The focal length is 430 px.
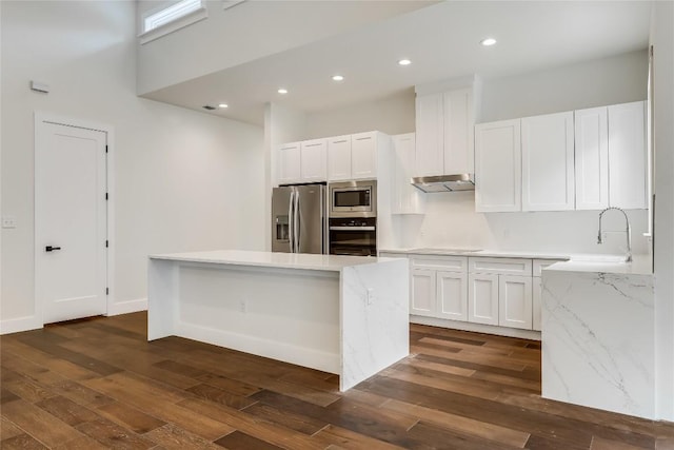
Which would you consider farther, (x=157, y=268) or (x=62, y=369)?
(x=157, y=268)

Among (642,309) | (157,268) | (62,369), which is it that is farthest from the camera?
(157,268)

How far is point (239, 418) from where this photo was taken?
2.46 m

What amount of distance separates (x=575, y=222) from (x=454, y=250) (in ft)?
4.09

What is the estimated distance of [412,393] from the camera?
2830 mm

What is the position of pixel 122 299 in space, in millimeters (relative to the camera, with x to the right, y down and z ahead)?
(-2742, 957, 5543)

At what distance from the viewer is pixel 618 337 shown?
8.41 feet

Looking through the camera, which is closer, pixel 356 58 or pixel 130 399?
pixel 130 399

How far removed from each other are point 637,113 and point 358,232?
298 centimetres

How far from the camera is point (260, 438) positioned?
7.32 feet

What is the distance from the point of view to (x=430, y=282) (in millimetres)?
4680

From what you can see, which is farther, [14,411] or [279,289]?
[279,289]

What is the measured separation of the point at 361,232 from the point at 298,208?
940mm

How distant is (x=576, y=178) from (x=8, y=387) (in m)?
4.96

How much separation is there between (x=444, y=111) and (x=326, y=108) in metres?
1.91

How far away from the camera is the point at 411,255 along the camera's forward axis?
4.78 m

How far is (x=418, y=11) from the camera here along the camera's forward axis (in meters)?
3.36

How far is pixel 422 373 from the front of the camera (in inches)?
126

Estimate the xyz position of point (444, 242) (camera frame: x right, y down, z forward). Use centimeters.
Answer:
(131, 22, 524)

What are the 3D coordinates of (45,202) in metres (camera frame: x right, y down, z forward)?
(-3.23, -0.25, 4.81)

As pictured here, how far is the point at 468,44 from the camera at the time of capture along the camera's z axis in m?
3.91

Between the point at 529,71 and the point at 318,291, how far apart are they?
333cm

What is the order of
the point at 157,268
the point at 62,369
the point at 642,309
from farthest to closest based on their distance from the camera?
the point at 157,268, the point at 62,369, the point at 642,309
